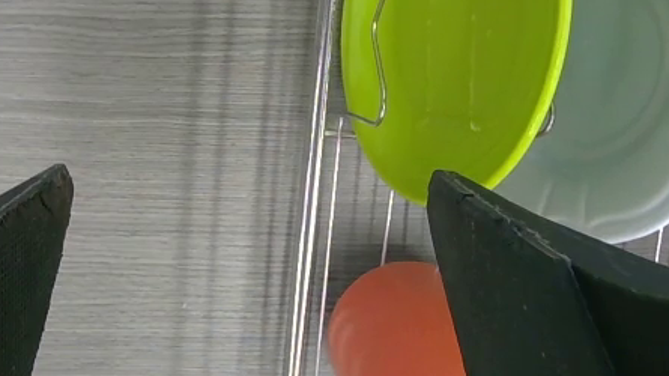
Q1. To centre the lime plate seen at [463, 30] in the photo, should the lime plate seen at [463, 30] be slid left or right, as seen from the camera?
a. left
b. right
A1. a.

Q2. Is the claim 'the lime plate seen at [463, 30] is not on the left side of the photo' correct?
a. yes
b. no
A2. a.

